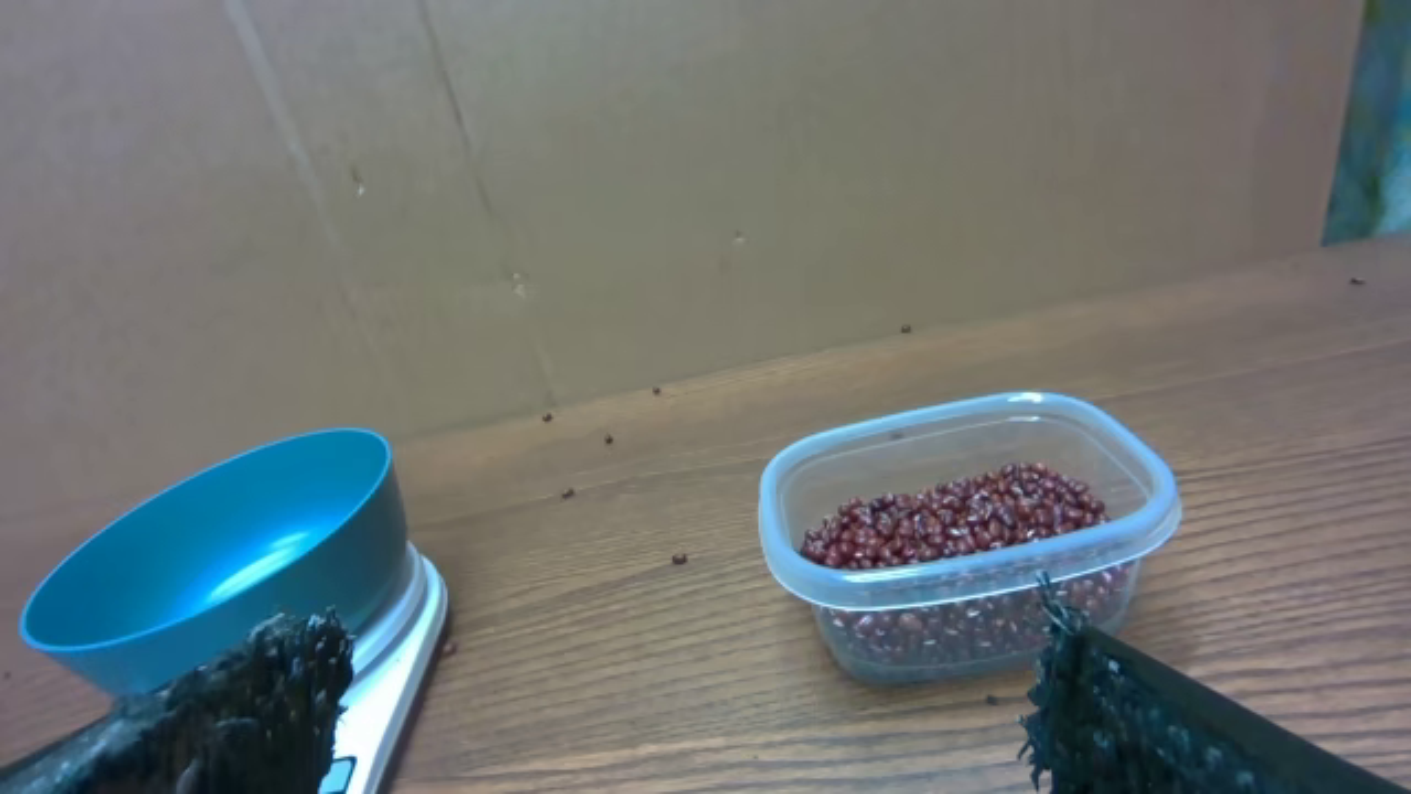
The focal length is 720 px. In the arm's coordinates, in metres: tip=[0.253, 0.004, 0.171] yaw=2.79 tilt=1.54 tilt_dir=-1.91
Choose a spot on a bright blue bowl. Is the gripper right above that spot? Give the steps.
Bright blue bowl: at (221, 559)
Spot straight below the gripper: below the image
Error right in the image: about -0.317 m
Error up in the image: about 0.255 m
Image right, in the arm's axes = (cos(yaw), sin(yaw)) = (cos(2.79), sin(2.79)) = (-0.939, 0.344)
Image up, in the arm's axes = (-sin(yaw), cos(yaw)) = (-0.344, -0.939)
Move = error right * image right + error up * image up = -0.317 * (-0.939, 0.344) + 0.255 * (-0.344, -0.939) = (0.210, -0.348) m
Target = tip + move = (0.253, 0.004) + (0.210, -0.348) = (0.463, -0.344) m
Length of the move = sqrt(0.210^2 + (-0.348)^2) = 0.406 m
Lined up (within 0.02 m)? 0.406 >= 0.02, so no
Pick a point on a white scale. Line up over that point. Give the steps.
White scale: at (395, 676)
Spot straight below the gripper: below the image
Error right in the image: about -0.191 m
Error up in the image: about 0.177 m
Image right, in the arm's axes = (cos(yaw), sin(yaw)) = (cos(2.79), sin(2.79)) = (-0.939, 0.344)
Image up, in the arm's axes = (-sin(yaw), cos(yaw)) = (-0.344, -0.939)
Move = error right * image right + error up * image up = -0.191 * (-0.939, 0.344) + 0.177 * (-0.344, -0.939) = (0.118, -0.232) m
Target = tip + move = (0.253, 0.004) + (0.118, -0.232) = (0.371, -0.228) m
Length of the move = sqrt(0.118^2 + (-0.232)^2) = 0.260 m
Already lined up (within 0.02 m)? 0.260 >= 0.02, so no
